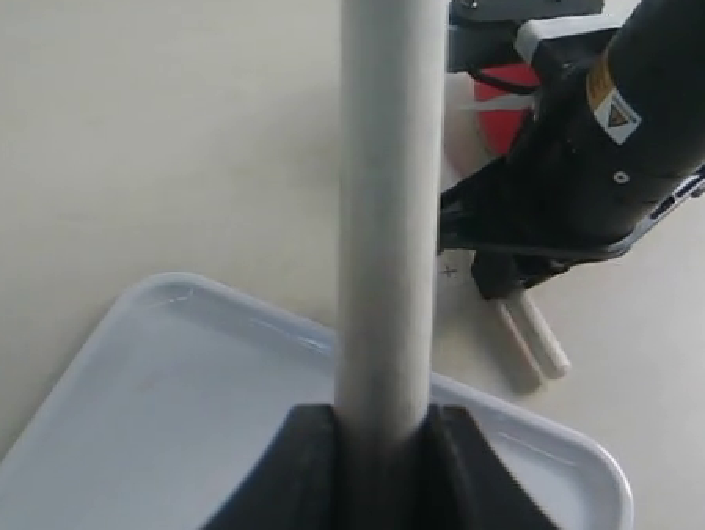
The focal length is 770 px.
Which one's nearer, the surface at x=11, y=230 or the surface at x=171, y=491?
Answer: surface at x=171, y=491
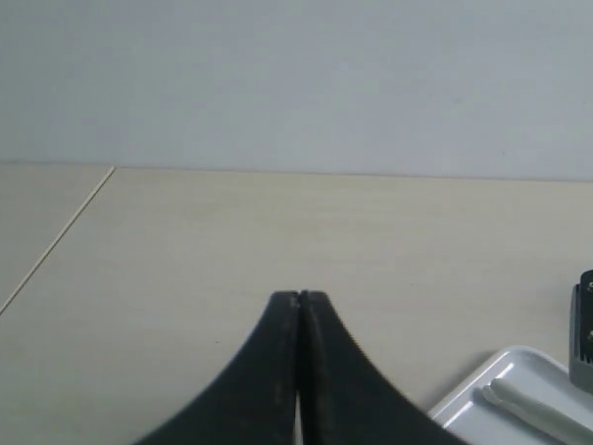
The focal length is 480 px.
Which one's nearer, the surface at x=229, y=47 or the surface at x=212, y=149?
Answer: surface at x=229, y=47
